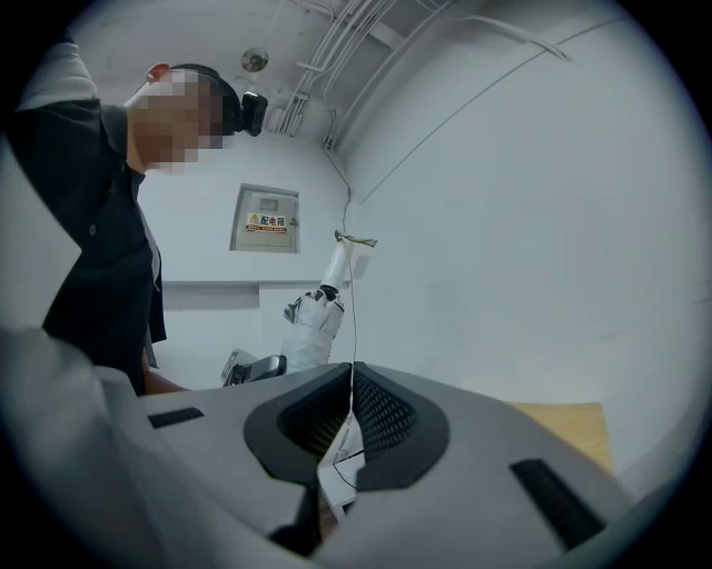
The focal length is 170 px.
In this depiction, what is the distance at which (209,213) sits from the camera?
2.808 ft

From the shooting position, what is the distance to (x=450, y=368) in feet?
2.33

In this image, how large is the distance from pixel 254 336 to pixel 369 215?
1196 millimetres

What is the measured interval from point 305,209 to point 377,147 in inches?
30.31

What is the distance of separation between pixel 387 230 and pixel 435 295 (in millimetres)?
534

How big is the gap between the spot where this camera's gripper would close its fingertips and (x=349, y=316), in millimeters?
1123

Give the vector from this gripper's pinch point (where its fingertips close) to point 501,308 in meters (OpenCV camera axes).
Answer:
(0.574, 0.044, 0.435)

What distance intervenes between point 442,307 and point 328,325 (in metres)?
0.70

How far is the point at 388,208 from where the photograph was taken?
1072mm

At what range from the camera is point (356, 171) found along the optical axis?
137.5cm

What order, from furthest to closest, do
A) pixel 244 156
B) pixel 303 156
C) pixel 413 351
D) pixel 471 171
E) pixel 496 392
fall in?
pixel 303 156 > pixel 244 156 > pixel 413 351 > pixel 471 171 > pixel 496 392

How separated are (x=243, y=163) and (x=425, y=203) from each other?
4.627 feet

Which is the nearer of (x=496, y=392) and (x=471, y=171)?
(x=496, y=392)

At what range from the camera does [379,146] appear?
1.10 m

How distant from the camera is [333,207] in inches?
53.41

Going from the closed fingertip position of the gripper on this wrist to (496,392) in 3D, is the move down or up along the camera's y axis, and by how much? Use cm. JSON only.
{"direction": "down", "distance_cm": 40.7}

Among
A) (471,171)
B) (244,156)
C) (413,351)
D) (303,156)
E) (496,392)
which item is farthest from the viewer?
(303,156)

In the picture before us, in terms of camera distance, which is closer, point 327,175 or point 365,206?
point 365,206

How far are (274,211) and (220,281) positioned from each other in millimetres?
630

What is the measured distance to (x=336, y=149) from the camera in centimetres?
155.5

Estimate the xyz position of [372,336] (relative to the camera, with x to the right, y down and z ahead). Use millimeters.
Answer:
(111, 388, 1211)

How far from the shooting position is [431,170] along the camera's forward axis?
2.551 ft

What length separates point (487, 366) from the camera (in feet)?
1.85

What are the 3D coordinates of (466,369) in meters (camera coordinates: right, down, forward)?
(0.499, 0.391, 0.640)

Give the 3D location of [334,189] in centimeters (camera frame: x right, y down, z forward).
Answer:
(-20.8, -86.4, 141.4)

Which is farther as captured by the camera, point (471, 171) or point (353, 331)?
point (353, 331)

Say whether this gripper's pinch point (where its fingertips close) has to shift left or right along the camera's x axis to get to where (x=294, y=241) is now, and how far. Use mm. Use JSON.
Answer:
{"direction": "left", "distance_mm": 447}
